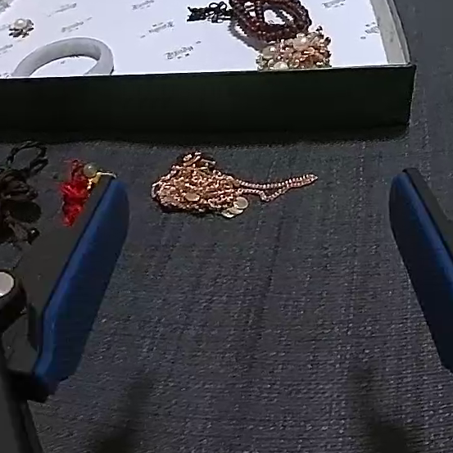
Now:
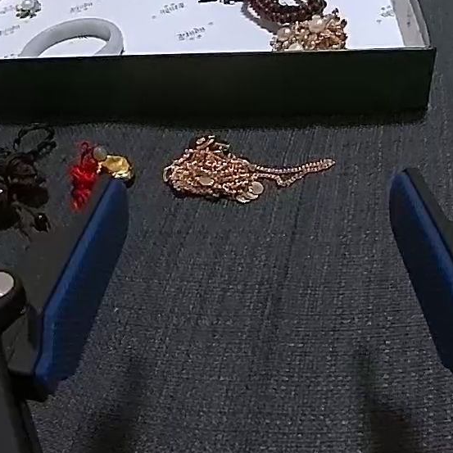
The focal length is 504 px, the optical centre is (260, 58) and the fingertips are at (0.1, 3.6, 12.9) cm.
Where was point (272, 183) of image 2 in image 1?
[256, 198]
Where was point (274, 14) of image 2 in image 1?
[261, 32]
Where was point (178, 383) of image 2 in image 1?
[164, 391]
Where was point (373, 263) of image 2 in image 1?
[354, 274]
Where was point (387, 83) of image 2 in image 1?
[369, 100]
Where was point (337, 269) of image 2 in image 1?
[318, 280]
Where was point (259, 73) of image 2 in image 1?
[244, 91]
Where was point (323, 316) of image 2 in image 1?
[305, 326]
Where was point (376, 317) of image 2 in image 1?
[356, 327]
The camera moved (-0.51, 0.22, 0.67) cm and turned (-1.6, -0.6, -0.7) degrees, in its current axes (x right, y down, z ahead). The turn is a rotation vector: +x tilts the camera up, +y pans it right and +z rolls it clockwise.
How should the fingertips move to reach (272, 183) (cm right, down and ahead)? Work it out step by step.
Same point in image 1: (256, 198)
Lens distortion: small
Corrected for the turn = (256, 198) rotated by (1.6, 0.6, 0.7) degrees = (260, 183)
Disparity in x = 260 - 272 = -12 px
Pixels from centre = 260 - 260 = 0 px
Depth = (focal length * move right - pixels from centre * move ahead) / disparity = (504 * (-0.51) - 0 * 0.67) / (-12) = (-257.04 - 0) / (-12) = -257.04 / (-12) = 21.4 cm
Right of the camera = (x - centre x) * depth / focal length = (272 - 260) * 21.4 / 504 = 0.5 cm
Down from the camera = (y - centre y) * depth / focal length = (183 - 58) * 21.4 / 504 = 5.3 cm
Offset = (right, down, depth) - fingertips = (0.5, 5.3, 21.4) - (0.1, 3.6, 12.9) = (0.4, 1.7, 8.5) cm
Between the fingers? no
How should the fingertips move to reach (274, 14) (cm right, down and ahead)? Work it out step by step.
Same point in image 1: (261, 32)
Lens distortion: small
Corrected for the turn = (261, 32) rotated by (1.6, 0.6, 0.7) degrees = (267, 18)
Disparity in x = 267 - 274 = -7 px, too small to triangulate
Depth ≈ 30.8 cm
Right of the camera = (x - centre x) * depth / focal length = (274 - 260) * 30.8 / 504 = 0.9 cm
Down from the camera = (y - centre y) * depth / focal length = (14 - 58) * 30.8 / 504 = -2.7 cm
Offset = (right, down, depth) - fingertips = (0.9, -2.7, 30.8) - (0.1, 3.6, 12.9) = (0.8, -6.3, 17.9) cm
Between the fingers? no
